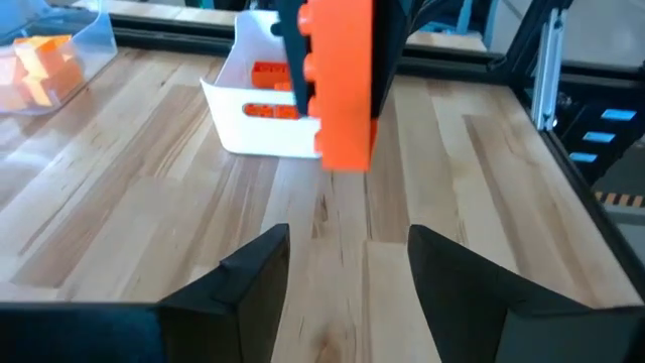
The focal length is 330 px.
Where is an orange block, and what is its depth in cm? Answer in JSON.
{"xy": [50, 89], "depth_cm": 36.8}
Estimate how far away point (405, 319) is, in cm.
24.0
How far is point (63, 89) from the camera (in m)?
0.384
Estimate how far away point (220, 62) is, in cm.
49.1
